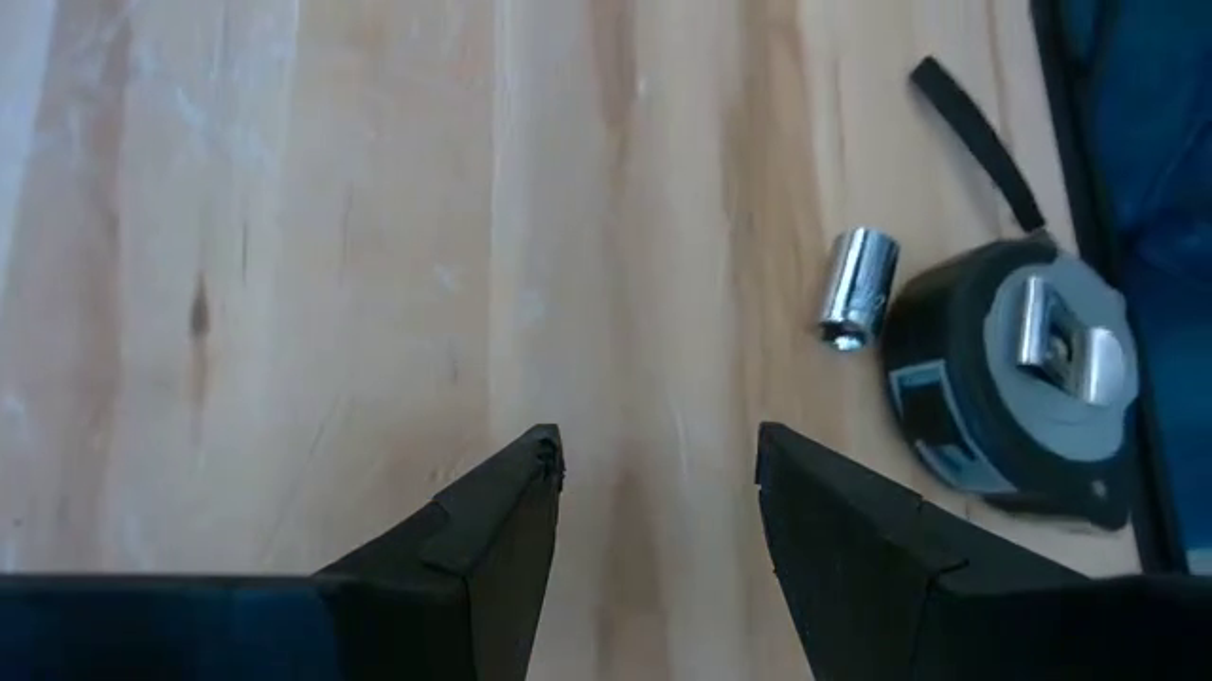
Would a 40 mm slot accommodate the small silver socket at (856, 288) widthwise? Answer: Yes
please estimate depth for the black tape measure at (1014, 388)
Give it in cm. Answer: 14 cm
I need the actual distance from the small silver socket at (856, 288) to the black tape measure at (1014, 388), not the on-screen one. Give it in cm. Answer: 4 cm
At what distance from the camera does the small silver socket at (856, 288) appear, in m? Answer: 0.15 m
